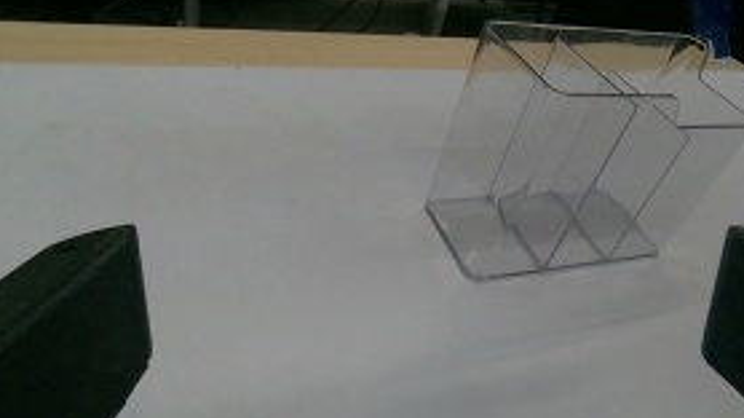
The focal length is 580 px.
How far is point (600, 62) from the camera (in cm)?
28.0
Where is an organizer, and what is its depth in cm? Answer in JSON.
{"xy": [595, 137], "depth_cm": 23.0}
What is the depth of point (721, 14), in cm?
19.7
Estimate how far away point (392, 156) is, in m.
0.34
